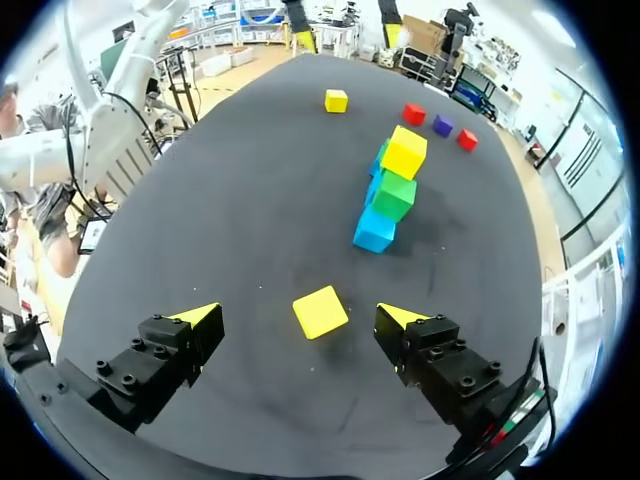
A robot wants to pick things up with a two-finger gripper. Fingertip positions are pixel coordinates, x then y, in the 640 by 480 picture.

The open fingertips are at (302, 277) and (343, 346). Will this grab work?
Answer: Yes

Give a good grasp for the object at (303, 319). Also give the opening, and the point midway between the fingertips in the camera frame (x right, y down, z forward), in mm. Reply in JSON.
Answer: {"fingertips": [[286, 328], [346, 301]], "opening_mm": 53, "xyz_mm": [8, 66, 159]}

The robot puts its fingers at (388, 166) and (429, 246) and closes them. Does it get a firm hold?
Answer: No

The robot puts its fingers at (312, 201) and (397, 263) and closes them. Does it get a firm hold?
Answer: No

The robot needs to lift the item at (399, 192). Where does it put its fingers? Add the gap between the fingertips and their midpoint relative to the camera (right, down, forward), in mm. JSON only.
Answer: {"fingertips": [[357, 158], [433, 193]], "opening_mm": 75, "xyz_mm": [78, -49, 164]}

